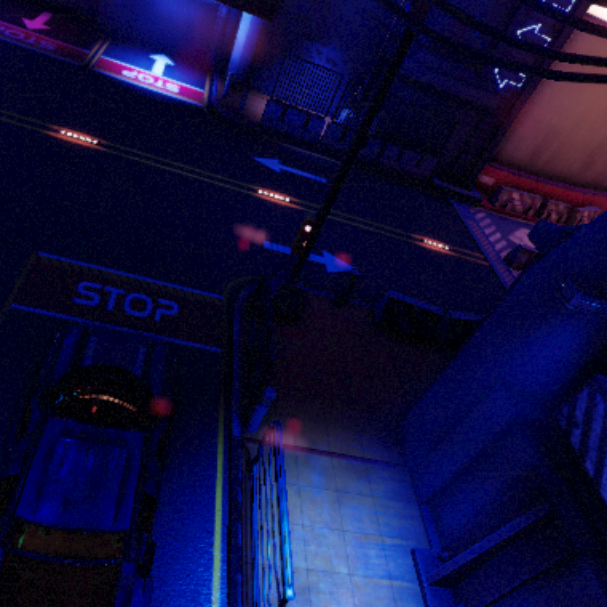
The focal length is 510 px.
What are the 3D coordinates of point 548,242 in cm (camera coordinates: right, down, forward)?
(502, -124, 1107)

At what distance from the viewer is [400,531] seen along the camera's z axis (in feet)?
28.7

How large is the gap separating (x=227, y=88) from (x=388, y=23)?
7.68 m

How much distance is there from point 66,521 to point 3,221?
8250 millimetres

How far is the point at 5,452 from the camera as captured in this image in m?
7.22

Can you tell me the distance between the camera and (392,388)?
1154 cm

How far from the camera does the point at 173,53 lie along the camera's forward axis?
80.1 ft

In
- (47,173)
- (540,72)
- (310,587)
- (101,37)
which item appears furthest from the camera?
(101,37)

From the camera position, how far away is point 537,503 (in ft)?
23.2

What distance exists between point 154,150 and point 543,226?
37.7 feet

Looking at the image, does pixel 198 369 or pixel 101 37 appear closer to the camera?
pixel 198 369

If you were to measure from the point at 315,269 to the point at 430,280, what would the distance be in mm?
4275

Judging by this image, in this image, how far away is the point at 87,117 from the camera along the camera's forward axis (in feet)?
53.3

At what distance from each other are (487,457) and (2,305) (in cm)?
897

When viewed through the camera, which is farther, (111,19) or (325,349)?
(111,19)

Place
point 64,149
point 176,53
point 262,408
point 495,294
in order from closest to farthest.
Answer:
point 262,408 → point 64,149 → point 495,294 → point 176,53

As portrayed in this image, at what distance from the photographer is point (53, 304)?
32.0 ft

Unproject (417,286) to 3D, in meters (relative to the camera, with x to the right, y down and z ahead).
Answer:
(3.43, -0.47, 16.04)

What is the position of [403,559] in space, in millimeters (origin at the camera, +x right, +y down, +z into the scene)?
(1601, 4212, 8351)

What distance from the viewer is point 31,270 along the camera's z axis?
10.2m

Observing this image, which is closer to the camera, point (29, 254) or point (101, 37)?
point (29, 254)

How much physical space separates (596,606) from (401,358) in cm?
691

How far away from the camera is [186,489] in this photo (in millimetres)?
7942
